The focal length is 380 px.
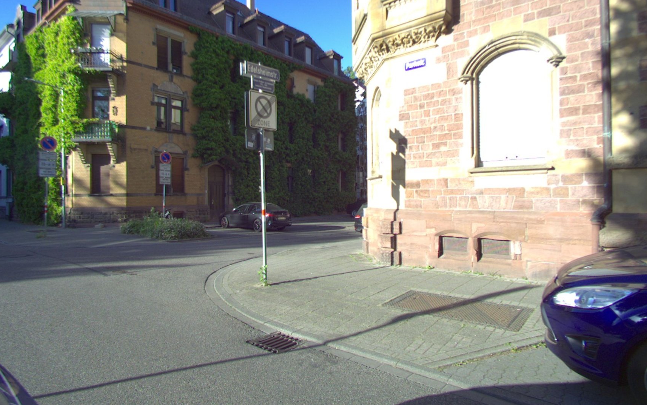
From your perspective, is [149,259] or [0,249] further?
[0,249]

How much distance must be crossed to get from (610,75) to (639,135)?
94 centimetres

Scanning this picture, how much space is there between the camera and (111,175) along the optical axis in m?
19.1

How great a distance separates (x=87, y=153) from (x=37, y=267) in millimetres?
12758

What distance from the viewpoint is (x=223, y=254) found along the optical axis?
1113 centimetres

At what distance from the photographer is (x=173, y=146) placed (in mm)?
21221

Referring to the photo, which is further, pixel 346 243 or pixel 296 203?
pixel 296 203

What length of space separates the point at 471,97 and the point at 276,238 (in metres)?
11.3

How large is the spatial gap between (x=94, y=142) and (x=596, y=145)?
65.6 feet

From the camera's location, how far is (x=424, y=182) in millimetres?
7528

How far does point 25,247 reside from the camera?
13.0 meters

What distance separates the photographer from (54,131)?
63.1 ft

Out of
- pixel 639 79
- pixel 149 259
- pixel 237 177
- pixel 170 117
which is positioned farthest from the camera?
pixel 237 177

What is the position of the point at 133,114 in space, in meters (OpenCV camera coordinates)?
(-10.09, -4.56, 19.51)

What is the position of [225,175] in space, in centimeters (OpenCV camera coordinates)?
(-636, -174, 2421)

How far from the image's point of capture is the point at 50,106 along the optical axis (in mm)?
20242

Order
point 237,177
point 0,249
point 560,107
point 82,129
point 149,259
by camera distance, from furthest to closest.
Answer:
point 237,177, point 82,129, point 0,249, point 149,259, point 560,107

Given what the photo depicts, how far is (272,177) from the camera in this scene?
88.1ft

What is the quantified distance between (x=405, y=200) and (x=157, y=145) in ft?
55.8

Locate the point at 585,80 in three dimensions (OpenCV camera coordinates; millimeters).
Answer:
(4008, -1820, 5950)

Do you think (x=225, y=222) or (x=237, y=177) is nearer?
(x=225, y=222)

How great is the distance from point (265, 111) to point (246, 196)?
19.0 m

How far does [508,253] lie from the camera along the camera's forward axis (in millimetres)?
6740
